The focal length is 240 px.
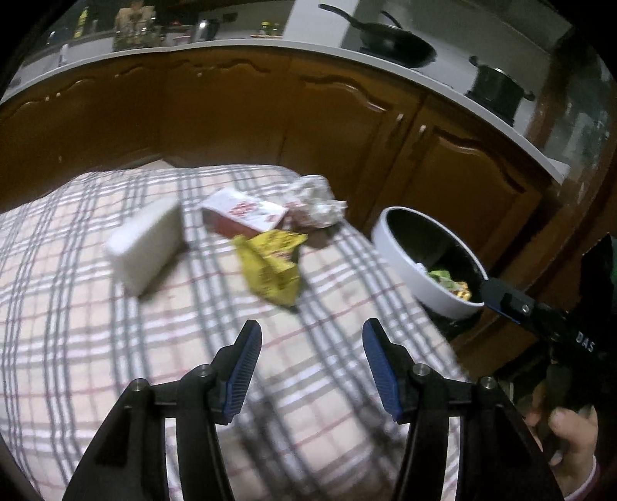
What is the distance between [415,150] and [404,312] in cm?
56.0

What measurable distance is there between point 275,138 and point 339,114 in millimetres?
251

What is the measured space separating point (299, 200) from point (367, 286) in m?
0.116

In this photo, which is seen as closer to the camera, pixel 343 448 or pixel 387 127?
pixel 343 448

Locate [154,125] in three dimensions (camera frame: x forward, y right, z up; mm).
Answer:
(992, -872, 763)

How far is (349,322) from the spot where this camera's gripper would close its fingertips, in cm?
8.8

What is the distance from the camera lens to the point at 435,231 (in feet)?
1.183

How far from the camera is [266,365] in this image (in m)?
0.166

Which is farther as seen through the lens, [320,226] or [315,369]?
[320,226]

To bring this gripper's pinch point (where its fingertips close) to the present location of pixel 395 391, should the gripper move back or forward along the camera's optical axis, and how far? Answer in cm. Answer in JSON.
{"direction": "back", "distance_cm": 6.2}

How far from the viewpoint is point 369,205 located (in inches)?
29.30

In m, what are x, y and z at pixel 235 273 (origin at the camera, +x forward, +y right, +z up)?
(0.220, -0.069, -0.010)

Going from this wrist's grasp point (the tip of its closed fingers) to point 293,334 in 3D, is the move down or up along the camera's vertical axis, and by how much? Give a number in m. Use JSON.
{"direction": "down", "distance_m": 0.024}

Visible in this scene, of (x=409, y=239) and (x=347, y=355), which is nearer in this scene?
(x=347, y=355)

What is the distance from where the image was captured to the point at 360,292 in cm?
23.0

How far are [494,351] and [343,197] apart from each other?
0.871 meters

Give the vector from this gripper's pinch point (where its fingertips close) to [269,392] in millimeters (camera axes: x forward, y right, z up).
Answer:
(21, -28, -56)

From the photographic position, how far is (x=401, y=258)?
265 millimetres

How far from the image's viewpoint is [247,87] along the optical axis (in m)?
0.705

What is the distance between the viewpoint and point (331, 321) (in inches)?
8.17

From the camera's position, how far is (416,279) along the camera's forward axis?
0.257 m

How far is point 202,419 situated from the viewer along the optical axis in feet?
0.173

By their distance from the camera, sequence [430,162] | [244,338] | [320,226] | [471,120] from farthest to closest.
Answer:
[430,162], [471,120], [320,226], [244,338]

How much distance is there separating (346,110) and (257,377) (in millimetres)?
714

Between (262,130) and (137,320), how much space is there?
0.815 metres

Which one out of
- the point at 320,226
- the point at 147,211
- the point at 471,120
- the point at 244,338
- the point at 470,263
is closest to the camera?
the point at 244,338

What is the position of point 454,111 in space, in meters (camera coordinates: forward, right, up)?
(0.470, 0.387, 0.401)
